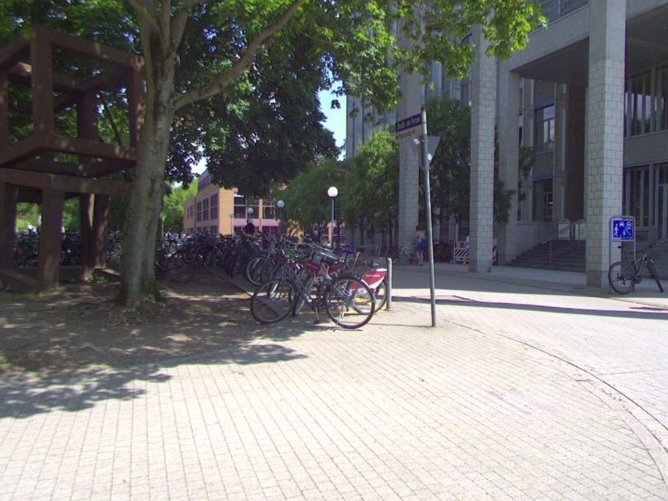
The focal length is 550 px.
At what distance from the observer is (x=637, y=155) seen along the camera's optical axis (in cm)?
2510

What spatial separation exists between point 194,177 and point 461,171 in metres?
12.8

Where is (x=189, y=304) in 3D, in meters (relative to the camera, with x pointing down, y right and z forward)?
(0.79, -2.22, 8.41)

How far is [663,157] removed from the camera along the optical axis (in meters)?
23.9

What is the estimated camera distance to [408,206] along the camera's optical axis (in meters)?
23.8

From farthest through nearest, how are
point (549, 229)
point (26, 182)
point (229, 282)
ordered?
point (549, 229) → point (229, 282) → point (26, 182)

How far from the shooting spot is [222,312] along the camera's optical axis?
26.9 ft

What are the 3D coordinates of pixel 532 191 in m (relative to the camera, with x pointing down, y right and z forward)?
(-3.42, 12.08, 32.89)

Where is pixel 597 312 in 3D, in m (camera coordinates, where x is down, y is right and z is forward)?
(1.05, 4.67, 9.61)

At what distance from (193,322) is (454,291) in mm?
6454

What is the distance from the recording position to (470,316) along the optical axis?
338 inches

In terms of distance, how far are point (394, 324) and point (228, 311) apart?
2.60 meters

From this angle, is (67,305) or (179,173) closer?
(67,305)

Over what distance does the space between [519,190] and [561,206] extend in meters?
3.40

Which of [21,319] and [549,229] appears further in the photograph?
[549,229]

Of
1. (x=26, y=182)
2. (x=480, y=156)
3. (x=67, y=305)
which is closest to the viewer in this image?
(x=67, y=305)

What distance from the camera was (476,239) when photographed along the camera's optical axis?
742 inches

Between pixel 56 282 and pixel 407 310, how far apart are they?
305 inches

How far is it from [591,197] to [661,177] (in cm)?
1888

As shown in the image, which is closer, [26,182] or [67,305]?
[67,305]

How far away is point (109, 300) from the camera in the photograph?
26.9 ft

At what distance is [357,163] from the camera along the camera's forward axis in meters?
33.1

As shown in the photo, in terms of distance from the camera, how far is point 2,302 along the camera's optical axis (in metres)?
9.12
